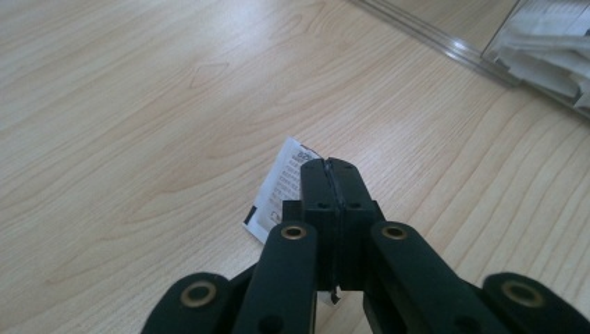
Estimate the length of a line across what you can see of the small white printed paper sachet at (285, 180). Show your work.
True size ≈ 4.8 cm
Edge pixels: (256, 237), (304, 146)
Apparent size = √((304 − 256)² + (237 − 146)²) = 103 px
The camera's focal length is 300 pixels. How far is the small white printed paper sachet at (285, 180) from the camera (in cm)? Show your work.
Distance = focal length × true size / apparent size = 300 × 4.8 / 103 = 14.0 cm
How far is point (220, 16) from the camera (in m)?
0.23
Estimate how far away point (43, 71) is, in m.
0.20
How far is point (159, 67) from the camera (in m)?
0.20
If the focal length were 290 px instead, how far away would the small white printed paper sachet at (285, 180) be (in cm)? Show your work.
Distance = focal length × true size / apparent size = 290 × 4.8 / 103 = 13.5 cm
